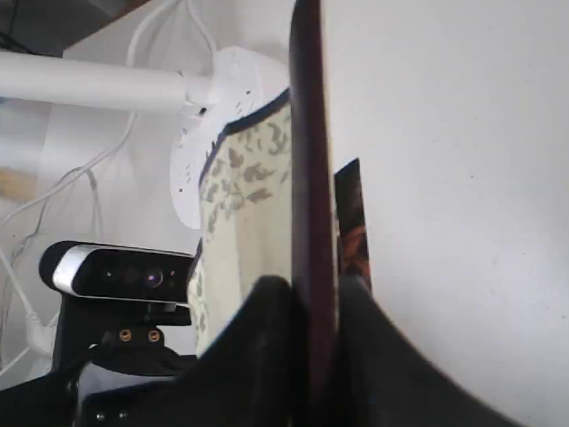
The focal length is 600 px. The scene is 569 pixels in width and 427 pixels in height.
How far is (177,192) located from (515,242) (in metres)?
0.289

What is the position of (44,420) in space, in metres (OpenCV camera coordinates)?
(-0.085, 0.074, 0.228)

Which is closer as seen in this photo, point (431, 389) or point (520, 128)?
point (431, 389)

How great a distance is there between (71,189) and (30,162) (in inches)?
11.72

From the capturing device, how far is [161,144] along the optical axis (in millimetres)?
612

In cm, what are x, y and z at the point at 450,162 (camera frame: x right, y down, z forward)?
(8.2, -2.5, 29.6)

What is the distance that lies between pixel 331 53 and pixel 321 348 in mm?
332

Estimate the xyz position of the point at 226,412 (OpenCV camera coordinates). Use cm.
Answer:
(-0.6, 2.2, 7.0)

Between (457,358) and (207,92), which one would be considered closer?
(457,358)

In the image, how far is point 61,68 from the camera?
38.0 cm

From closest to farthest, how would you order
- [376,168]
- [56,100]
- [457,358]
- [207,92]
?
[457,358], [376,168], [56,100], [207,92]

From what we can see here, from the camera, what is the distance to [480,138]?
283 millimetres

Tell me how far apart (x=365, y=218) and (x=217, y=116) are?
15.8 cm

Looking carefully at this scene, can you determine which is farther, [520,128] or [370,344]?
[520,128]

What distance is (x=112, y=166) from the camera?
0.727 m

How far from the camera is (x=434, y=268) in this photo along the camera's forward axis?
0.969 feet

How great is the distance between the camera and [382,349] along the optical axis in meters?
0.088

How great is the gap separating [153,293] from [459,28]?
19.9cm

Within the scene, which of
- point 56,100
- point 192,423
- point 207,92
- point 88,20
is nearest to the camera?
point 192,423

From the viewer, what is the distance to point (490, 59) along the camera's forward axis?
28.5 centimetres

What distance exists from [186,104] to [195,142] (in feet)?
0.119

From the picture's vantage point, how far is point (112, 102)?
410 millimetres

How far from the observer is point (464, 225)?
28.4cm
